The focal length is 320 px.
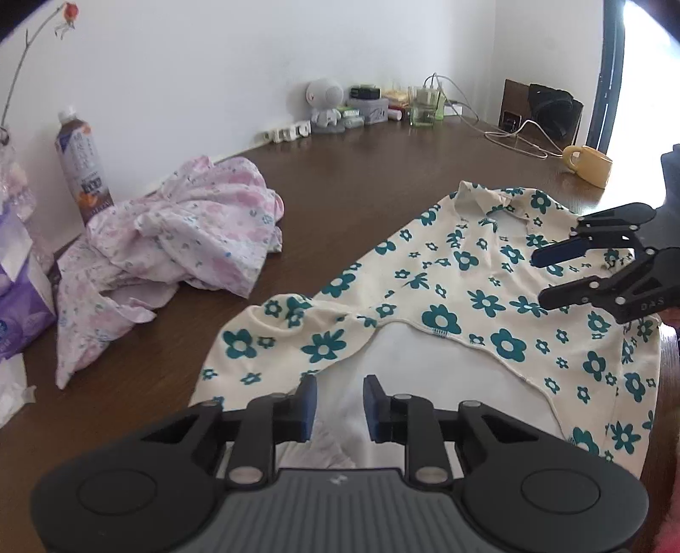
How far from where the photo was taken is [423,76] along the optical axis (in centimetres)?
87.6

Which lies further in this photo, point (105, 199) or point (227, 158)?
point (227, 158)

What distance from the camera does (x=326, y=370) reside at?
8.31 inches

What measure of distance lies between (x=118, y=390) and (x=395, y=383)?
212mm

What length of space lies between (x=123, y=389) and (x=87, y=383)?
4.5 cm

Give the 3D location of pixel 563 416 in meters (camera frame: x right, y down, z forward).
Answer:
(0.160, 0.078, 0.176)

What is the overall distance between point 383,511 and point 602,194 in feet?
2.638

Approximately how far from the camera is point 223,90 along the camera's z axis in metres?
0.476

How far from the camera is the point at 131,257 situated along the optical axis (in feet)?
0.810

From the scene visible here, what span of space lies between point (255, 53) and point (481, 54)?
128.0 centimetres

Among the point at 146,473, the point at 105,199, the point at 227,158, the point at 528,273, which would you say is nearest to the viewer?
the point at 146,473

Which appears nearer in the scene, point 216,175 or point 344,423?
point 344,423

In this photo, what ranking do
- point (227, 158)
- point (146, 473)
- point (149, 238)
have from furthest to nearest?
point (227, 158)
point (149, 238)
point (146, 473)

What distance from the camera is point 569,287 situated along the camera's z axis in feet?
0.645

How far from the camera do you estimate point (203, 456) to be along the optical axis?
7.0cm

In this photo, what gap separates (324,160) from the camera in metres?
0.515

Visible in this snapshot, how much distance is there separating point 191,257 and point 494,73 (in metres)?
1.815

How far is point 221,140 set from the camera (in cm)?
53.9

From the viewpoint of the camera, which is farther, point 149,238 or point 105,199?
point 105,199

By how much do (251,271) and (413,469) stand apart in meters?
0.223

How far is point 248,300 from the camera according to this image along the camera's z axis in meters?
0.268

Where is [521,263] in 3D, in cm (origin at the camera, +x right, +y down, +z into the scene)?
(19.3, -4.8, 29.7)

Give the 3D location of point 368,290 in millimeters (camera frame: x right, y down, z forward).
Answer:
(23, -14, 261)
